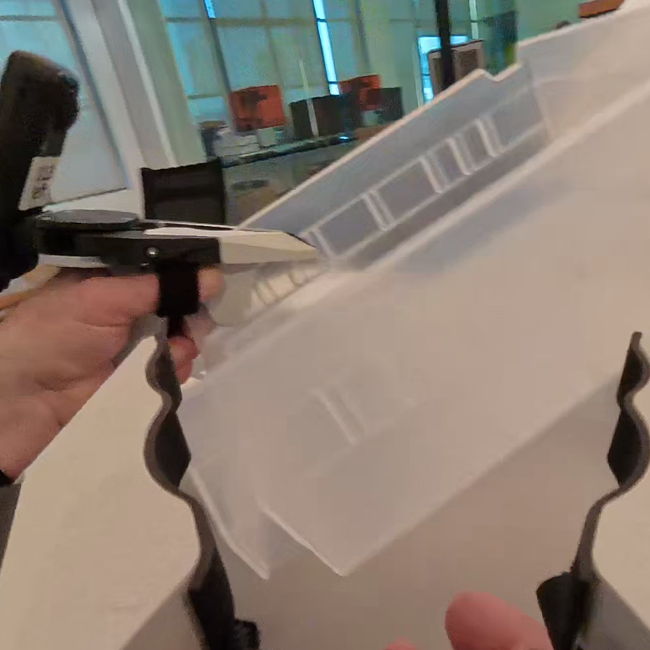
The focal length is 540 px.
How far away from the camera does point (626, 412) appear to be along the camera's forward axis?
0.300 feet

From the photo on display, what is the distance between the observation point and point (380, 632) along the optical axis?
0.973 ft

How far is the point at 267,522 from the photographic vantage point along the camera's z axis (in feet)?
0.594

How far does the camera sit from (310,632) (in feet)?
1.015

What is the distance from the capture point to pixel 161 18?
5.261m

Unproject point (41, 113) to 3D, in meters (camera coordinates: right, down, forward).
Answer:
(-0.141, -0.104, 0.314)

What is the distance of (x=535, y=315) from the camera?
18.3 centimetres

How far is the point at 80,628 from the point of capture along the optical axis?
0.064 meters

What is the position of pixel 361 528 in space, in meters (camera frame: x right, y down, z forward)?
(0.015, 0.076, 0.191)

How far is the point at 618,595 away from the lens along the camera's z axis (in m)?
0.059

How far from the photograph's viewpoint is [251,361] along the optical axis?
0.532 feet
